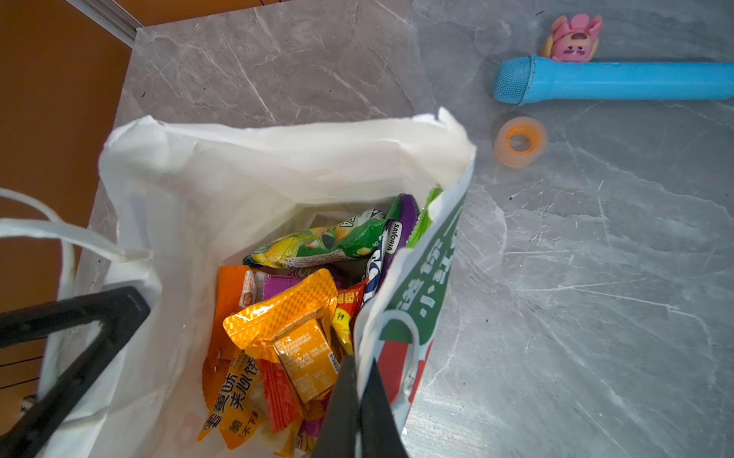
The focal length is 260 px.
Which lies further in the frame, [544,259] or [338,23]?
[338,23]

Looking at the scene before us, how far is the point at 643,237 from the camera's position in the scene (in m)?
0.266

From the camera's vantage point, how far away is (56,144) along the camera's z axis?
48.9 cm

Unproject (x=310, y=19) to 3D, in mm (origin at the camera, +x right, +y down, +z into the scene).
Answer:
(-80, -319, 434)

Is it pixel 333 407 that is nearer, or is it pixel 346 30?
pixel 333 407

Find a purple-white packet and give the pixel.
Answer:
(391, 237)

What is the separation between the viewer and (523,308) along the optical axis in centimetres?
28.5

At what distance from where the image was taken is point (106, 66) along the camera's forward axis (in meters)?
0.552

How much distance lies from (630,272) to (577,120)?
0.541ft

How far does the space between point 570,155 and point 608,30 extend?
0.493 feet

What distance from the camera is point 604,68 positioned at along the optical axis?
0.879 ft

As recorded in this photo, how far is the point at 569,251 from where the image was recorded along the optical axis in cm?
28.2

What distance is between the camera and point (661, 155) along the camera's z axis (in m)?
0.272

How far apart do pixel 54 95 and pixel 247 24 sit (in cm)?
38.5

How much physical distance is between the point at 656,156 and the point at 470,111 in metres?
0.195

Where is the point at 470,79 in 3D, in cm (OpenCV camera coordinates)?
(14.9, -17.7, 34.2)

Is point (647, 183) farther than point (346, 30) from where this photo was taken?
No

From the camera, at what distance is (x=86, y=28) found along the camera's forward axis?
1.699 ft
